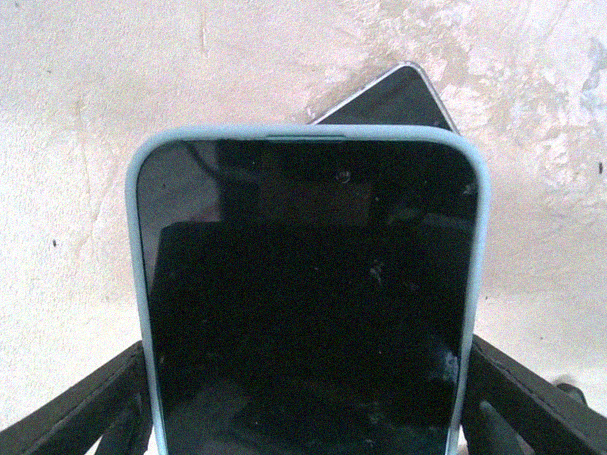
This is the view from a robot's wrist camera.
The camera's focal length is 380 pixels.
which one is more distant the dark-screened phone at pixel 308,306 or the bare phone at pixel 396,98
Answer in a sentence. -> Comparing the bare phone at pixel 396,98 and the dark-screened phone at pixel 308,306, the more distant object is the bare phone.
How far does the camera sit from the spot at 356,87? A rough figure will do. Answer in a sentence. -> The scene depth at the spot at 356,87 is 0.24 m.
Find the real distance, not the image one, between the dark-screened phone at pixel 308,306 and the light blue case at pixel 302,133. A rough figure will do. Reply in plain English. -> Straight-line distance, the dark-screened phone at pixel 308,306 to the light blue case at pixel 302,133: 0.04 m.
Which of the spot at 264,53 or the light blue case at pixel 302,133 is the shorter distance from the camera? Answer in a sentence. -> In this photo, of the spot at 264,53 and the light blue case at pixel 302,133, the one closer to the camera is the light blue case at pixel 302,133.
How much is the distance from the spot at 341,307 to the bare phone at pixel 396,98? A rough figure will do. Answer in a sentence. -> Measured in 3D, the distance from the spot at 341,307 to the bare phone at pixel 396,98 is 0.18 m.
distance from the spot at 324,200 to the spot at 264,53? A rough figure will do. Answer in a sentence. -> The spot at 324,200 and the spot at 264,53 sit about 0.17 m from each other.
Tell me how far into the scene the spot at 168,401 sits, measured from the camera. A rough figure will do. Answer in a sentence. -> The spot at 168,401 sits 0.09 m from the camera.
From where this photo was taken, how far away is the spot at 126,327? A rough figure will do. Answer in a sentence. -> The depth of the spot at 126,327 is 0.20 m.
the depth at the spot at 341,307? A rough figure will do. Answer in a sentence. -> The camera sees the spot at 341,307 at a depth of 0.08 m.
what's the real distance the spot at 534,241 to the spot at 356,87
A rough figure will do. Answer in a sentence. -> The distance of the spot at 534,241 from the spot at 356,87 is about 0.18 m.
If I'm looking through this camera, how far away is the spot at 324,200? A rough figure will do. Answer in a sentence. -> From the lens, the spot at 324,200 is about 0.08 m away.
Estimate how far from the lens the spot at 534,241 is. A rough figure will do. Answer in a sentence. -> The spot at 534,241 has a depth from the camera of 0.29 m.
